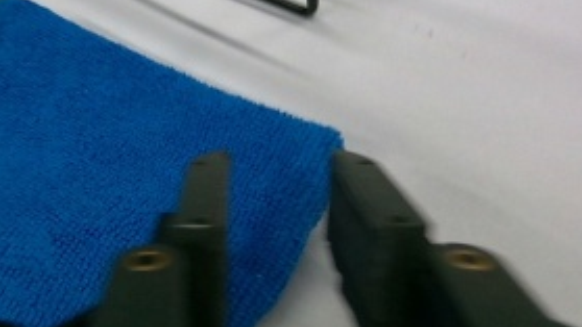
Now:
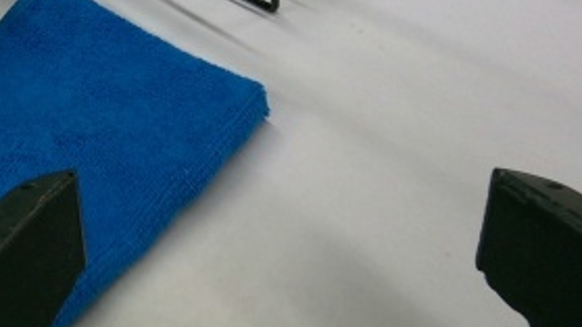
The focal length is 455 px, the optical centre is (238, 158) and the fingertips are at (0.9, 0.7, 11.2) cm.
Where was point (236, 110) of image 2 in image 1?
[311, 173]
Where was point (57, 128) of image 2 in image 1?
[54, 220]
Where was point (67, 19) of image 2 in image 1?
[42, 52]
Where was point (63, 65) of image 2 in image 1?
[46, 117]
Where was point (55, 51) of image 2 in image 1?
[31, 97]
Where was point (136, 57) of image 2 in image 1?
[146, 98]
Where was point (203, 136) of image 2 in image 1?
[271, 217]
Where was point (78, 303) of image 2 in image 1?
out of view
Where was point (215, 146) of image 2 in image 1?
[294, 233]
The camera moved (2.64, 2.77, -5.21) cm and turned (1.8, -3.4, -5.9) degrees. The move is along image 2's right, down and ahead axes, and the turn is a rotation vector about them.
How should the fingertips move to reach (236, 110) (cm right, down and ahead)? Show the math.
Same point in image 1: (311, 173)
Lens distortion: small
Without the rotation = (311, 173) rotated by (-1.8, 3.4, 5.9) degrees = (336, 196)
Shift in x = 336 - 236 = 100 px
Pixels from centre = 336 - 238 = 98 px
Depth = (focal length * move right - pixels from centre * move ahead) / shift = (455 * 2.64 - 98 * (-5.21)) / 100 = (1201.2 - (-510.58)) / 100 = 1711.78 / 100 = 17.1 cm
Right of the camera = (x - centre x) * depth / focal length = (236 - 238) * 17.1 / 455 = -0.1 cm
Down from the camera = (y - centre y) * depth / focal length = (110 - 158) * 17.1 / 455 = -1.8 cm
From the fingertips = (right, down, depth) - fingertips = (-0.1, -1.8, 17.1) - (0.9, 0.7, 11.2) = (-1.0, -2.5, 5.9) cm
If I closed now, would that point be between the fingertips? no
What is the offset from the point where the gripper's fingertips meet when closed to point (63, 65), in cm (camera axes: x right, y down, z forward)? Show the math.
Same point in image 1: (46, 117)
Lens distortion: small
Without the rotation = (46, 117) rotated by (-1.8, 3.4, 5.9) degrees = (82, 114)
Shift in y = 114 - 65 = 49 px
Pixels from centre = 114 - 158 = -44 px
Depth = (focal length * move down - pixels from centre * move ahead) / shift = (455 * 2.77 - (-44) * (-5.21)) / 49 = (1260.35 - 229.24) / 49 = 1031.11 / 49 = 21.0 cm
Right of the camera = (x - centre x) * depth / focal length = (63 - 238) * 21.0 / 455 = -8.1 cm
Down from the camera = (y - centre y) * depth / focal length = (65 - 158) * 21.0 / 455 = -4.3 cm
From the fingertips = (right, down, depth) - fingertips = (-8.1, -4.3, 21.0) - (0.9, 0.7, 11.2) = (-9.0, -5.0, 9.8) cm
If I closed now, would that point be between the fingertips? no
